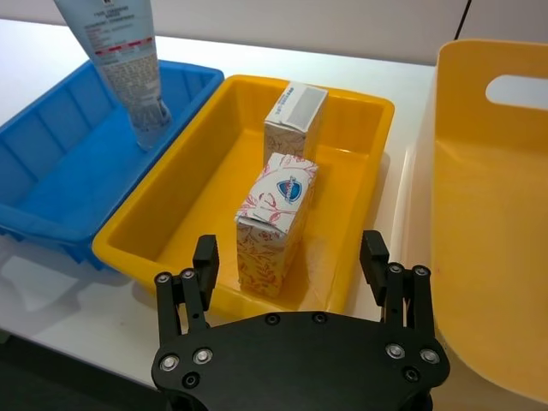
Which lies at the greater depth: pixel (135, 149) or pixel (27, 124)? Pixel (135, 149)
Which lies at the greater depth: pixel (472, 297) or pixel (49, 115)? Pixel (49, 115)
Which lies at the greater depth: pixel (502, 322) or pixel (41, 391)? Pixel (41, 391)
